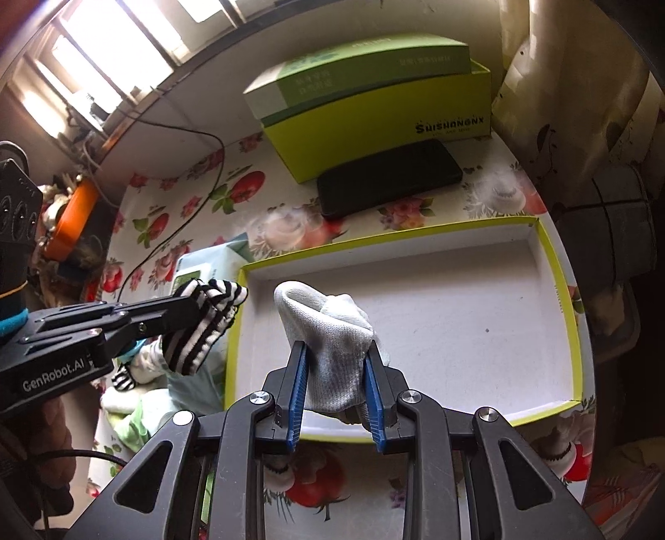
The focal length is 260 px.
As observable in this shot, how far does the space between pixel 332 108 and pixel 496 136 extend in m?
0.22

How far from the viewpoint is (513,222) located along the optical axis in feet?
0.55

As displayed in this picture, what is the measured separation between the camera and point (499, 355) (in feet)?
0.53

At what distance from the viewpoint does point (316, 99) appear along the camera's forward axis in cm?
21.4

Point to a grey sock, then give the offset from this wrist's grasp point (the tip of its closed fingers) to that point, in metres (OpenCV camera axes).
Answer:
(328, 332), offset (-0.002, -0.015, -0.024)

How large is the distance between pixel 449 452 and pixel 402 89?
0.29 m

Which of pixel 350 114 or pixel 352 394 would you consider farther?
pixel 350 114

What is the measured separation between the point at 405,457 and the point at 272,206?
1.040 ft

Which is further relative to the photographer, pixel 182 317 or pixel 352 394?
pixel 182 317

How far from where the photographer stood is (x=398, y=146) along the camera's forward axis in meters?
0.28

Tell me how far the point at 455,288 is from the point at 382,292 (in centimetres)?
6.3

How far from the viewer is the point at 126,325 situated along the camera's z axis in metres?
0.09

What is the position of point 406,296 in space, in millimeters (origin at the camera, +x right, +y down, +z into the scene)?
(62, 12, 208)

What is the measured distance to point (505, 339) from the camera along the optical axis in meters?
0.16

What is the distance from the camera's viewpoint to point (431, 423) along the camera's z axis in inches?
2.51

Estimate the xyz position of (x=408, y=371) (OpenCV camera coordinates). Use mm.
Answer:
(59, 69, 183)

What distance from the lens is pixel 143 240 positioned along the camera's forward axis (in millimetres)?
446

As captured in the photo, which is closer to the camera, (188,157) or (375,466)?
(375,466)
